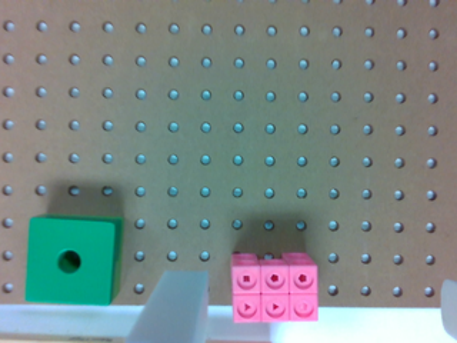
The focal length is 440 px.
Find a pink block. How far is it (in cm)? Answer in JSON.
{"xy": [246, 305], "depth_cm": 30.4}
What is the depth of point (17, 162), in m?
0.339
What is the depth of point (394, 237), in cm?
34.5
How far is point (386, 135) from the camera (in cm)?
34.3
